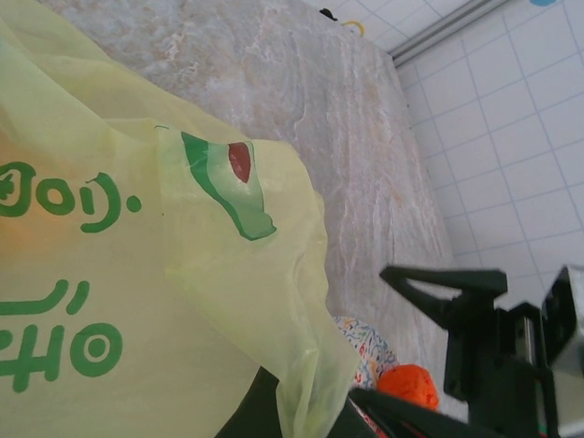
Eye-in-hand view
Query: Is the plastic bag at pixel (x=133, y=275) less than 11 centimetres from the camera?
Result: no
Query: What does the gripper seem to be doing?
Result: Handling a plastic bag
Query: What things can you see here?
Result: A yellowish plastic bag, black gripper fingers, a marbled table, a bumpy orange-red object, a speckled item and a white tiled surface
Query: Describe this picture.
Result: A thin pale yellow plastic bag with green printing is at a black gripper above a grey marbled table, with a bumpy orange-red object and a colourfully speckled item partly in view near the gripper.
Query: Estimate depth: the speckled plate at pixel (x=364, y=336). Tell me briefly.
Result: 39.8 centimetres.
